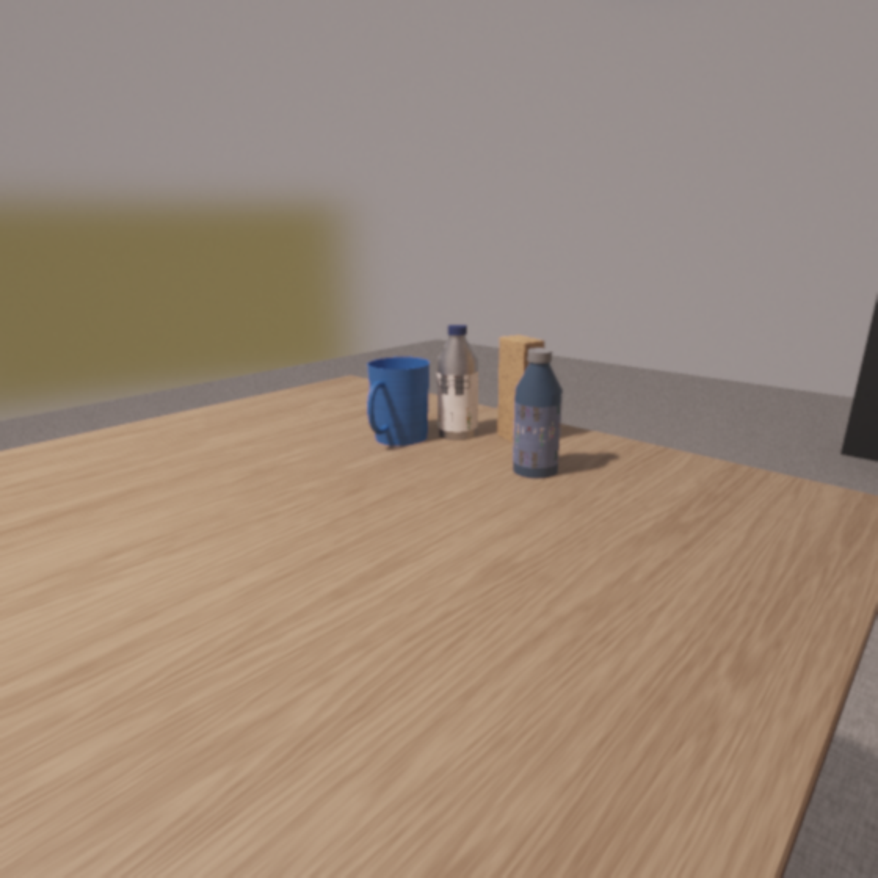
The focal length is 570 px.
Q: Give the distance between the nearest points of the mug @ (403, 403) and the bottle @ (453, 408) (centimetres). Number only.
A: 1.1
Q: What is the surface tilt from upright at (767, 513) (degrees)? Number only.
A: 90
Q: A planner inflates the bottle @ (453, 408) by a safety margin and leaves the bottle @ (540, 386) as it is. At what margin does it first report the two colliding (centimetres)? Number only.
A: 12.3
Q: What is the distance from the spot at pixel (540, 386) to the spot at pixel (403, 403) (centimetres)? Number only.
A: 22.4
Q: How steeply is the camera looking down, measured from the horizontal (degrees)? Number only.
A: 19
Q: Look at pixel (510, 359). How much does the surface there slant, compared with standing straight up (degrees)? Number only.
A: 0
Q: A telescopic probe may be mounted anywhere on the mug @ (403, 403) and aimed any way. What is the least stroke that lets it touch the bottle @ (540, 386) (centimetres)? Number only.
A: 16.0
